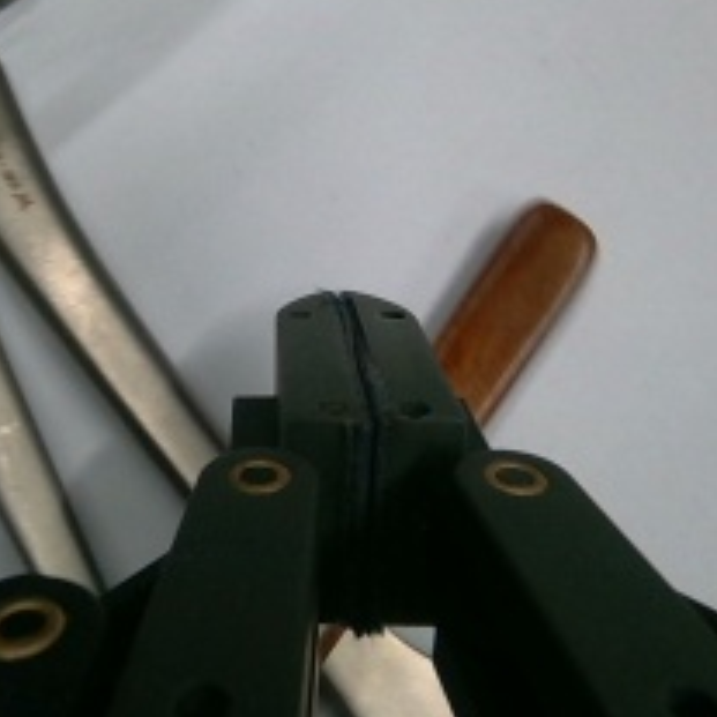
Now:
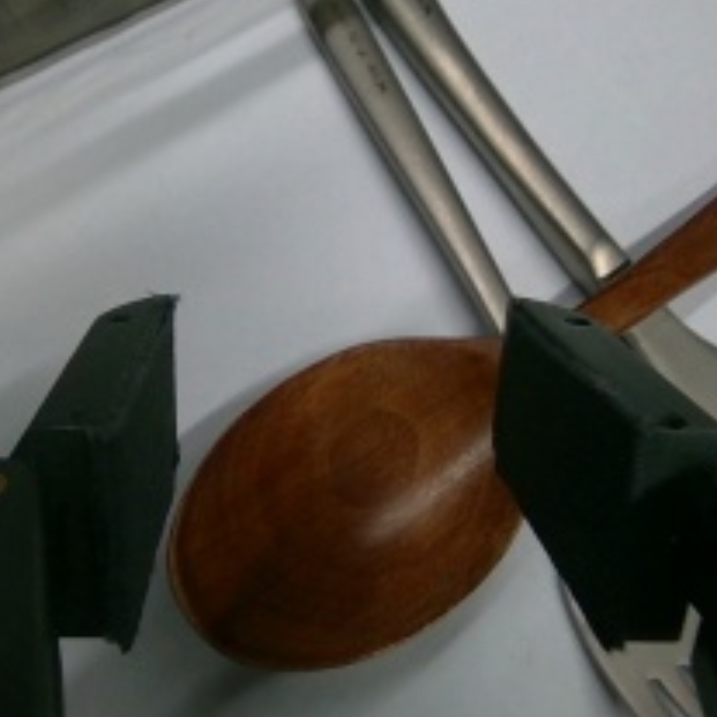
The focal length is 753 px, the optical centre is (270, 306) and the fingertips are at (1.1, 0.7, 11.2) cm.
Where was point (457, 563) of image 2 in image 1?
out of view
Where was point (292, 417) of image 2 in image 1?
out of view
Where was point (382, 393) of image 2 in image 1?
out of view
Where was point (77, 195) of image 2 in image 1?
out of view
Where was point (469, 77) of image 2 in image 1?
[92, 293]
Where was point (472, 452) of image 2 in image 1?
out of view
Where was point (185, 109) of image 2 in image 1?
out of view
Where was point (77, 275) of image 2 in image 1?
out of view
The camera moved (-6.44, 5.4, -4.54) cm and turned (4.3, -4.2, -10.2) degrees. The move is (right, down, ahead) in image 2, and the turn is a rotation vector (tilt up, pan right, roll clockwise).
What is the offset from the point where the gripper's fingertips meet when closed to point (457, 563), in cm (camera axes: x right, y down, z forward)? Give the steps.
Same point in image 1: out of view, so can't triangulate
Depth ~ 9.7 cm
Right of the camera = (x - centre x) * depth / focal length = (457 - 270) * 9.7 / 753 = 2.4 cm
Down from the camera = (y - centre y) * depth / focal length = (563 - 306) * 9.7 / 753 = 3.3 cm
Offset = (right, down, depth) - fingertips = (2.4, 3.3, 9.7) - (1.1, 0.7, 11.2) = (1.3, 2.6, -1.5) cm
Between the fingers? no
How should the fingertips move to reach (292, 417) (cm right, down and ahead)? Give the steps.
Same point in image 1: out of view, so can't triangulate
Depth ~ 10.1 cm
Right of the camera = (x - centre x) * depth / focal length = (292 - 270) * 10.1 / 753 = 0.3 cm
Down from the camera = (y - centre y) * depth / focal length = (417 - 306) * 10.1 / 753 = 1.5 cm
Offset = (right, down, depth) - fingertips = (0.3, 1.5, 10.1) - (1.1, 0.7, 11.2) = (-0.8, 0.8, -1.1) cm
Between the fingers? yes
